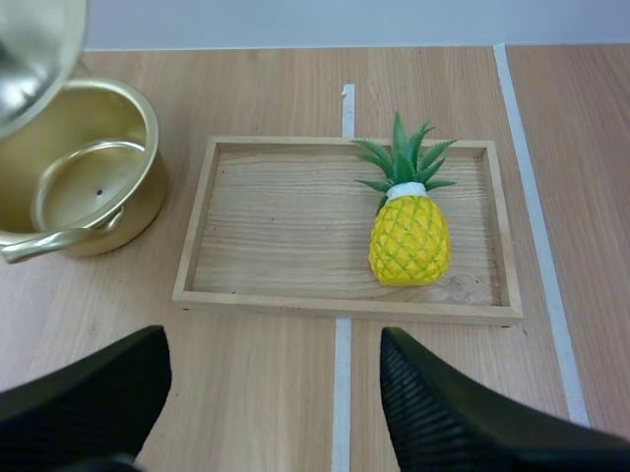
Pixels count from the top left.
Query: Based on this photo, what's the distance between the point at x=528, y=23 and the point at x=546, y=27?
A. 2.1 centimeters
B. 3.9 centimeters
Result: A
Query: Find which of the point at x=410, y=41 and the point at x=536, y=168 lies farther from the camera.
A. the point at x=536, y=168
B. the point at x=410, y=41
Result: B
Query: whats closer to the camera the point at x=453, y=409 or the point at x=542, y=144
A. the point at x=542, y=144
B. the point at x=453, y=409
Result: B
